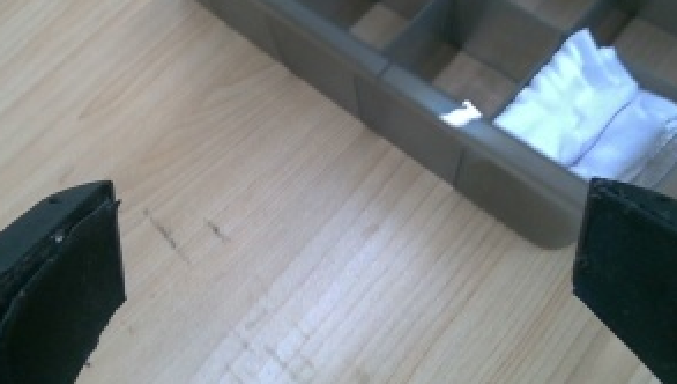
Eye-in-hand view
**depth of the spot at pixel (516, 128)
Use centimetres. Reply in plain English.**
Its depth is about 21.6 centimeters.

**depth of the spot at pixel (183, 153)
Use centimetres. Reply in plain English.**
Its depth is about 27.2 centimeters.

**depth of the spot at pixel (354, 288)
Use centimetres. Reply in plain English.**
Its depth is about 23.8 centimeters.

**depth of the spot at pixel (511, 165)
Use centimetres. Reply in plain English.**
Its depth is about 17.3 centimeters.

**depth of the spot at pixel (167, 181)
Use centimetres. Reply in plain English.**
Its depth is about 26.7 centimeters.

**depth of the spot at pixel (546, 123)
Use centimetres. Reply in plain English.**
Its depth is about 21.6 centimeters.

